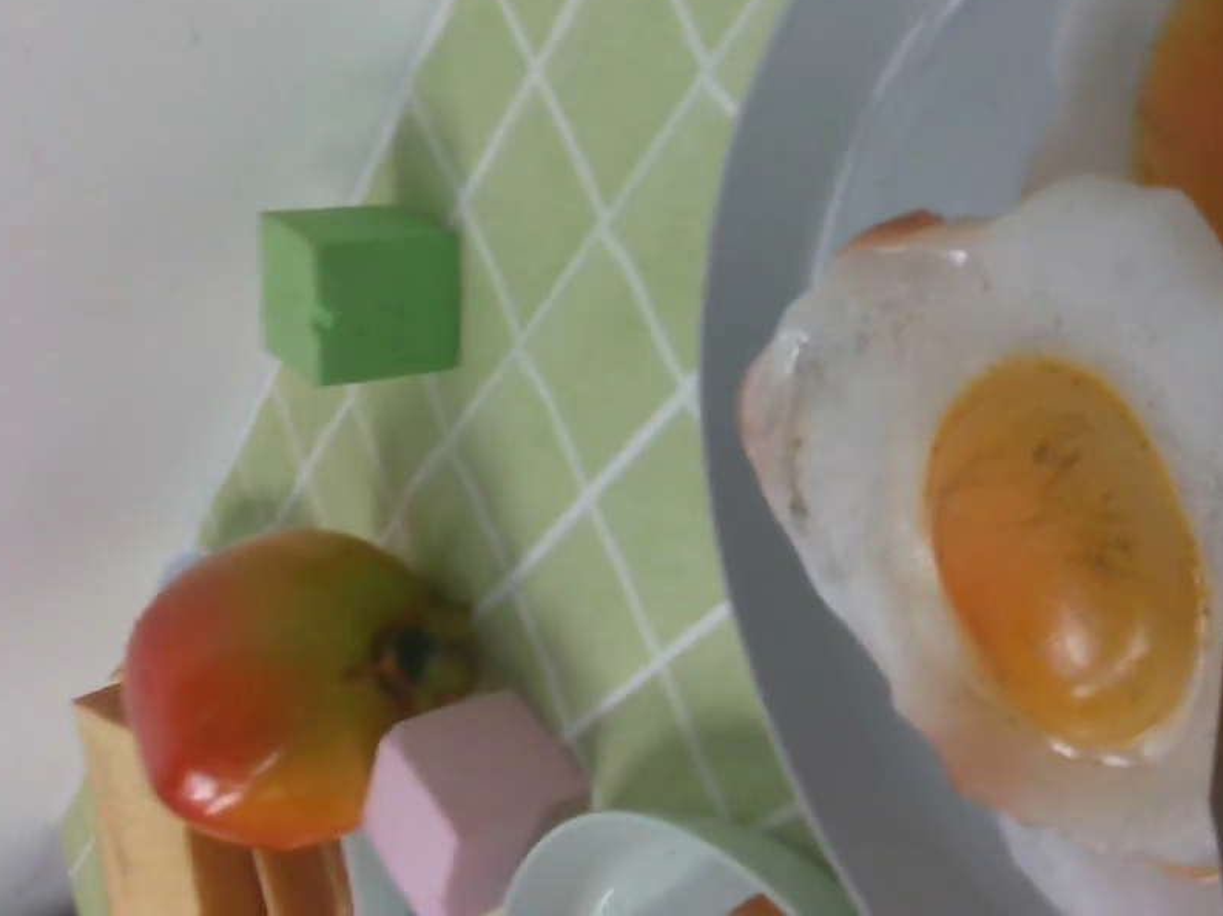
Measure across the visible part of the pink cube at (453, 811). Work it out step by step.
Real size: about 4.9 cm
Endpoints: (381, 858), (562, 743)
Apparent size = sqrt((562 - 381)^2 + (858 - 743)^2) = 214 px
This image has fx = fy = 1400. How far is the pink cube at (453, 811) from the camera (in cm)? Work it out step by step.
Distance from the camera = focal length * real size / apparent size = 1400 * 4.9 / 214 = 32.1 cm
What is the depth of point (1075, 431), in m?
0.127
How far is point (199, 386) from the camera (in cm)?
44.0
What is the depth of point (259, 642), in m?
0.326
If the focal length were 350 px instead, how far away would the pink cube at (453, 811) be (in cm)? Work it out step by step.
Distance from the camera = focal length * real size / apparent size = 350 * 4.9 / 214 = 8.0 cm
